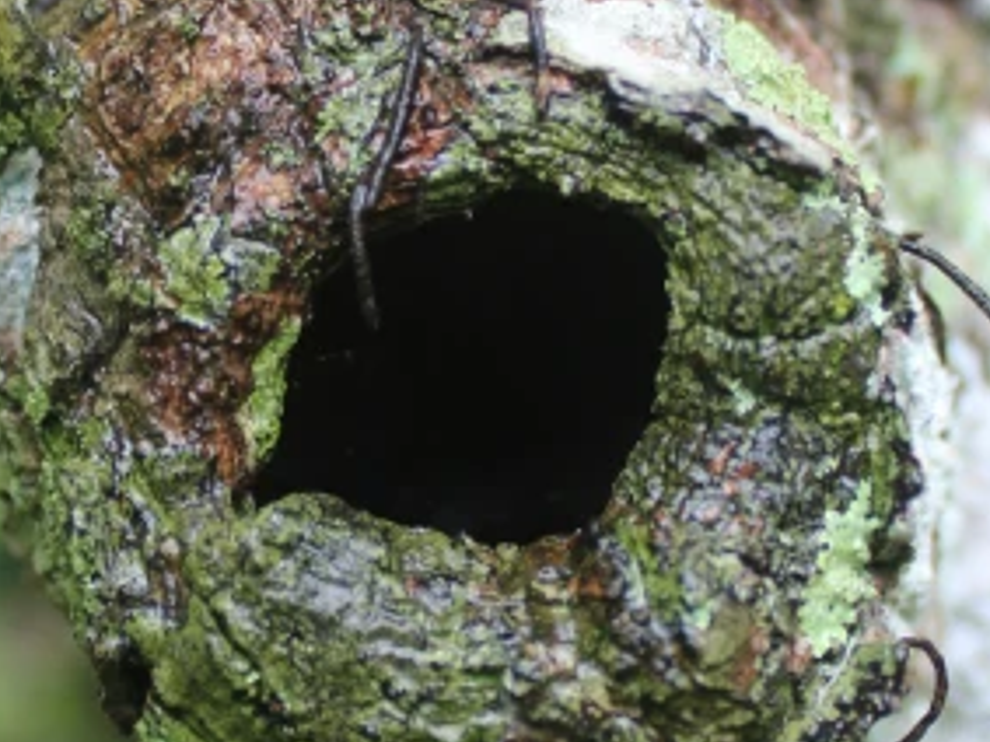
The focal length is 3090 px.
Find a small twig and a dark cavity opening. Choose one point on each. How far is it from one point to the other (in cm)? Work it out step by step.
Small twig: pixel (383, 173), depth ≈ 24.6 cm
Dark cavity opening: pixel (481, 372), depth ≈ 28.5 cm
Difference across the image ≈ 1.8 cm
Depth difference = 28.5 - 24.6 = 3.9 cm
Total distance = sqrt(difference across the image^2 + depth difference^2) = sqrt(1.8^2 + 3.9^2) = 4.3 cm
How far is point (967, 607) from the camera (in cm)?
30.3
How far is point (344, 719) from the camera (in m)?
0.239
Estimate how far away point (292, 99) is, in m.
0.249
